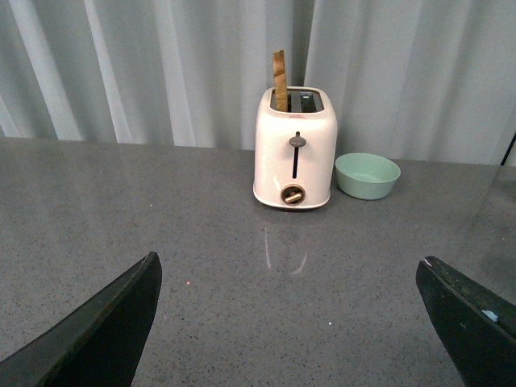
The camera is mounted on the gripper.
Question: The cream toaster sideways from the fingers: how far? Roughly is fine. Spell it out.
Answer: Right five centimetres.

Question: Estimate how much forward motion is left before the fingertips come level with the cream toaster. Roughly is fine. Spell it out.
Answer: Thirty-eight centimetres.

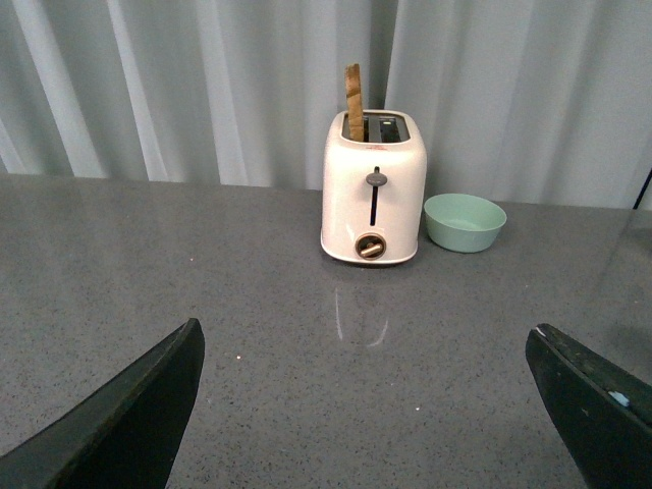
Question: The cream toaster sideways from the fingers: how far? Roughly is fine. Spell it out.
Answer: Right five centimetres.

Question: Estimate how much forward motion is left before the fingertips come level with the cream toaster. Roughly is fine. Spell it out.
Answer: Thirty-seven centimetres.

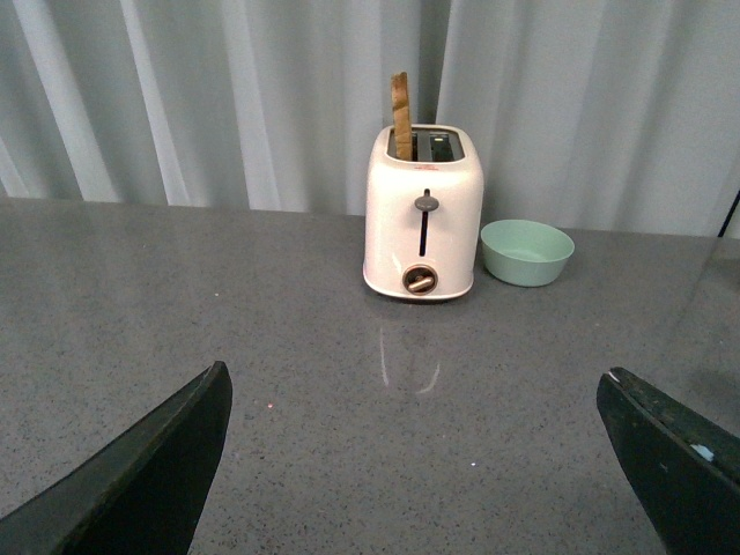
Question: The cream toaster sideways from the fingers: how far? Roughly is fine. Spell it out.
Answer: Right five centimetres.

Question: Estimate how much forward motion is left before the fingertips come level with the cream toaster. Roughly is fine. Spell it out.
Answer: Thirty-eight centimetres.

